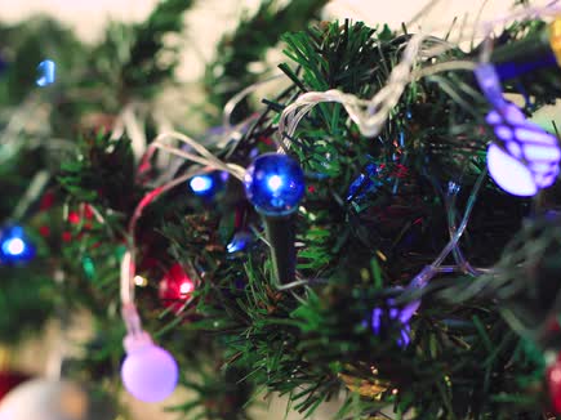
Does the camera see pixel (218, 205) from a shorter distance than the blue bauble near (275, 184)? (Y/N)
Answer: N
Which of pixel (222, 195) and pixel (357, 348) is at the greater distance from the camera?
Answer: pixel (222, 195)
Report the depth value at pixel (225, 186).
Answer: 29.9 cm
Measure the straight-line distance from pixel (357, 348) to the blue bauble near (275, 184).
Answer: 4.6 cm
